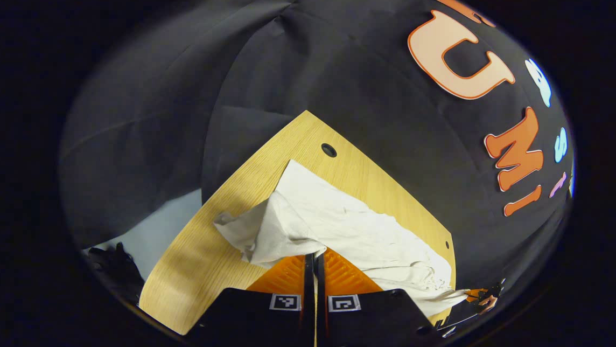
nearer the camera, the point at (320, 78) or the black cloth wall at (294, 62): The black cloth wall at (294, 62).
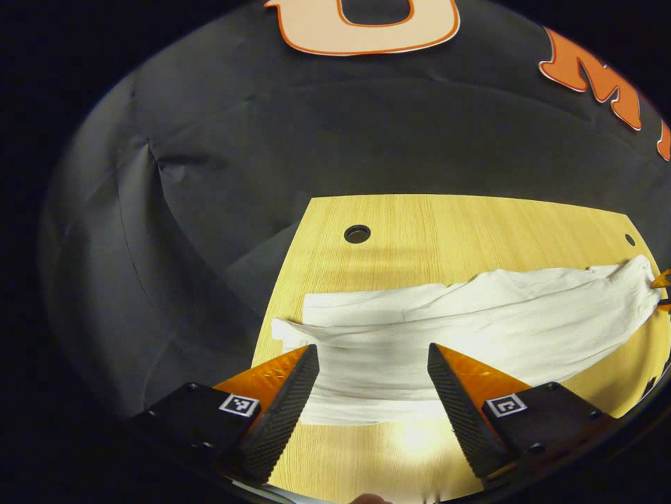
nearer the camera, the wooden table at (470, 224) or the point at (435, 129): The point at (435, 129).
